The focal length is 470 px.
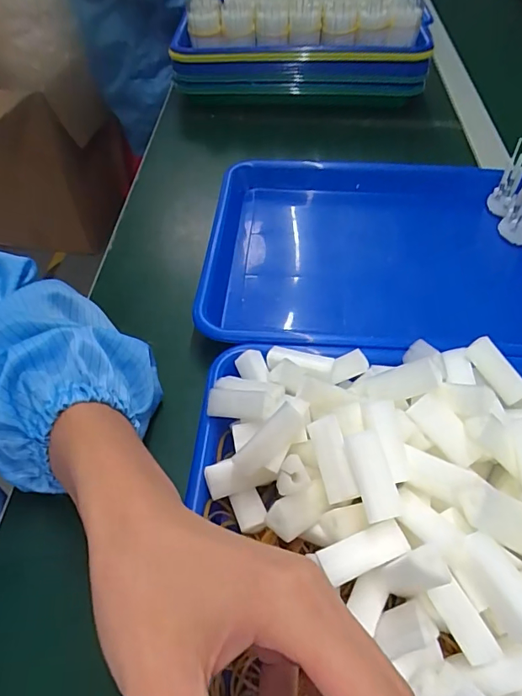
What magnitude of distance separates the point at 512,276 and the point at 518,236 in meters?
0.04

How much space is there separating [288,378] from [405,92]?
1.598 feet

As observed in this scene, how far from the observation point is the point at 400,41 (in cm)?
57.8

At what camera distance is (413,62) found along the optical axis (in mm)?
591

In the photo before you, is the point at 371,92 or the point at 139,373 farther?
the point at 371,92

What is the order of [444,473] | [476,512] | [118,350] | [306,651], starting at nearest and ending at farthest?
[306,651] → [476,512] → [444,473] → [118,350]

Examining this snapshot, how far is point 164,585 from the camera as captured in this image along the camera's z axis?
7.09 inches

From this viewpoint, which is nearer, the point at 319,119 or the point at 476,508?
the point at 476,508

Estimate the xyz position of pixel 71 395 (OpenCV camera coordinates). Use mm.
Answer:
(-107, 27, 269)

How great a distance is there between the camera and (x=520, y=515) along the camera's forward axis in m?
0.24

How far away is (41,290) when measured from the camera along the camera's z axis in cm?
33.7

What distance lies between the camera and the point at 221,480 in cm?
27.9

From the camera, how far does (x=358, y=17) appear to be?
578 mm

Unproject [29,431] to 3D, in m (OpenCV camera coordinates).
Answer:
(-0.129, 0.046, 0.267)

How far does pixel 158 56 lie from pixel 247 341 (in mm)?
1003

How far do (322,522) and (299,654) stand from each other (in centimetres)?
10.5

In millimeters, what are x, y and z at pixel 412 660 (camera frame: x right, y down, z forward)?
(72, 148, 229)

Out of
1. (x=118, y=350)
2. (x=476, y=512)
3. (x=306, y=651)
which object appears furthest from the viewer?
(x=118, y=350)

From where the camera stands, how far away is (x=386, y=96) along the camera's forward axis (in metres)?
0.61

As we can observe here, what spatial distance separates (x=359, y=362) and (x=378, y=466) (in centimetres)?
9.1

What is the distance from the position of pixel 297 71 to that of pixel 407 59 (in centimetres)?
14.1

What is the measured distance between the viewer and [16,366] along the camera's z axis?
0.877ft

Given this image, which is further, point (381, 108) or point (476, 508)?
point (381, 108)
